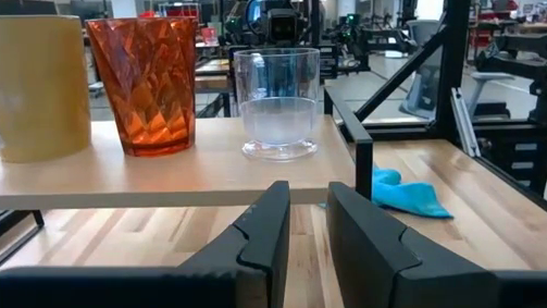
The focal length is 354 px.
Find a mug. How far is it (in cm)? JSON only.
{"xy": [25, 86], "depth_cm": 27.9}
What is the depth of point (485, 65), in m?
0.92
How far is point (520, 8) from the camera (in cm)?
417.6
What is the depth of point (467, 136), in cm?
69.6
